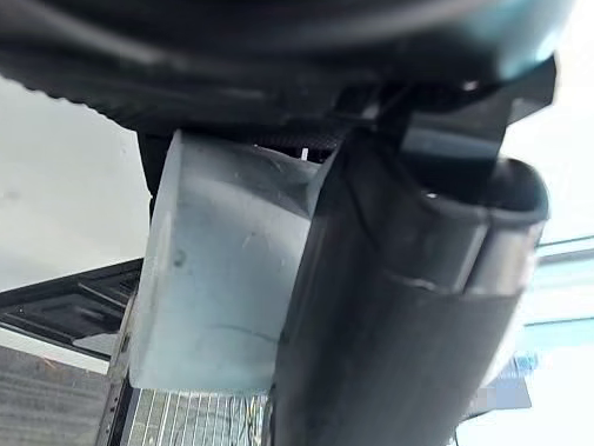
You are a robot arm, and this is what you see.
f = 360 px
The actual distance between point (149, 380) and point (21, 246) is close to 0.36 metres.
The actual distance between point (234, 172) and point (220, 265) is close to 0.02 metres.
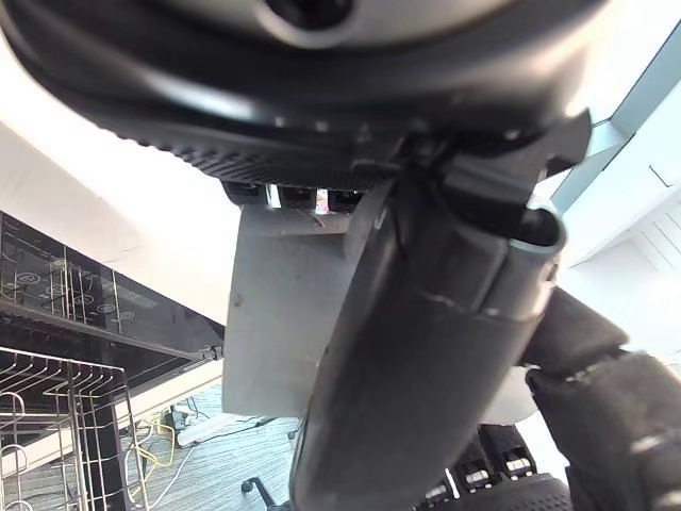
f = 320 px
The actual distance between point (301, 346) and point (637, 431) is close to 0.08 metres.
The actual distance between point (265, 216) and point (409, 412) is close to 0.06 metres.
